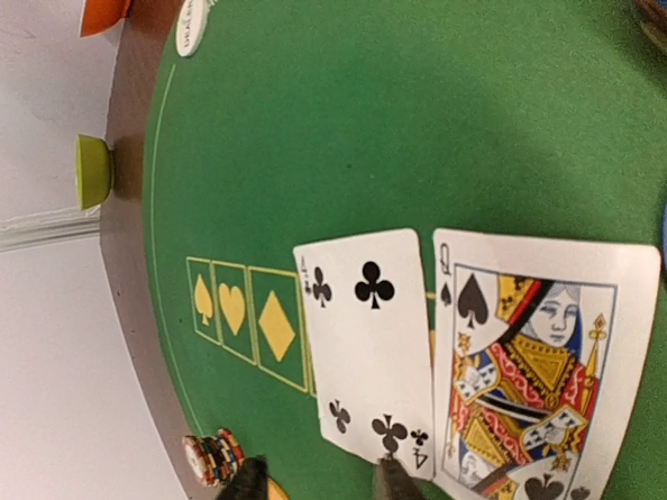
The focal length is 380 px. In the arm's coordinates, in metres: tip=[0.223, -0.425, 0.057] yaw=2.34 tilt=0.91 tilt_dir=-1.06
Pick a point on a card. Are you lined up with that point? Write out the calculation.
Card: pixel (544, 320)
Spot straight below the gripper: (416, 420)
Offset right in the picture ≈ 0.037 m
Offset up in the picture ≈ 0.046 m
Picture right, in the arm's axes = (cos(yaw), sin(yaw)) = (cos(2.34), sin(2.34)) = (-0.696, 0.718)
Picture up, in the arm's axes = (-sin(yaw), cos(yaw)) = (-0.718, -0.696)
Move = offset right × picture right + offset up × picture up = 0.037 × (-0.696, 0.718) + 0.046 × (-0.718, -0.696) = (-0.059, -0.005) m
New position = tip + move = (0.223, -0.425) + (-0.059, -0.005) = (0.164, -0.430) m
Distance to move = √((-0.059)² + (-0.005)²) = 0.059 m
Lined up (within 0.02 m)? 0.059 ≥ 0.02, so no
